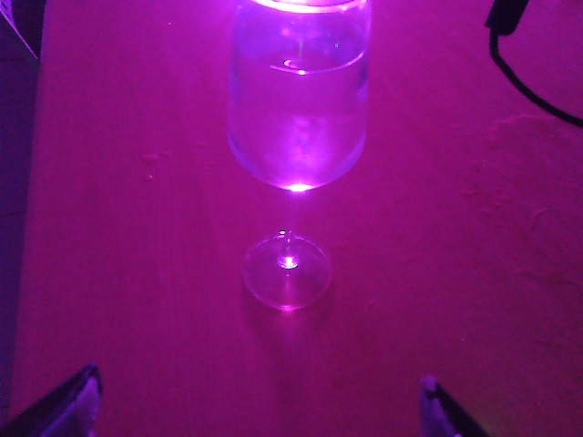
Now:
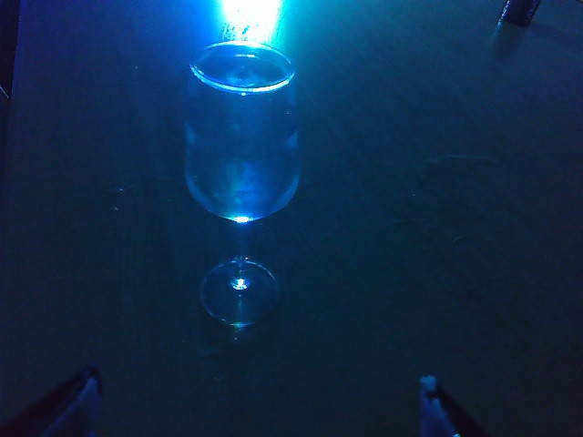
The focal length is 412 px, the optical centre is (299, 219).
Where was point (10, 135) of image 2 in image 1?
[40, 98]
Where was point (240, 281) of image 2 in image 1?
[288, 259]
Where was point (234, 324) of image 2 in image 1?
[281, 308]
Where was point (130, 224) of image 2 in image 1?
[166, 194]
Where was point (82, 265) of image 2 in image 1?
[115, 238]
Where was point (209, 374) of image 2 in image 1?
[254, 364]
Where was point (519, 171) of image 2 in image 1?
out of view
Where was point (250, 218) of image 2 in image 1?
[307, 186]
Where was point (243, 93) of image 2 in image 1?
[303, 14]
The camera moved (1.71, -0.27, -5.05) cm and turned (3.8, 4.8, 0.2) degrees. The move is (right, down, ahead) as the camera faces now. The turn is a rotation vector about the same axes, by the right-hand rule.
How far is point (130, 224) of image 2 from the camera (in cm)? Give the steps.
In image 1: (166, 194)
Lens distortion: small
With the camera's turn undone = (166, 194) rotated by (-3.8, -4.8, -0.2) degrees = (127, 222)
Disparity in x = 127 - 130 = -3 px, too small to triangulate
Depth by eye ≈ 42.8 cm
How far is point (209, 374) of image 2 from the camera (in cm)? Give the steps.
In image 1: (254, 364)
Lens distortion: small
With the camera's turn undone = (254, 364) rotated by (-3.8, -4.8, -0.2) degrees = (218, 398)
Disparity in y = 398 - 374 = 24 px
Pixels from centre = 398 - 219 = 179 px
Depth = (focal length * move down - pixels from centre * move ahead) / disparity = (412 * (-0.27) - 179 * (-5.05)) / 24 = (-111.24 - (-903.95)) / 24 = 792.71 / 24 = 33.0 cm
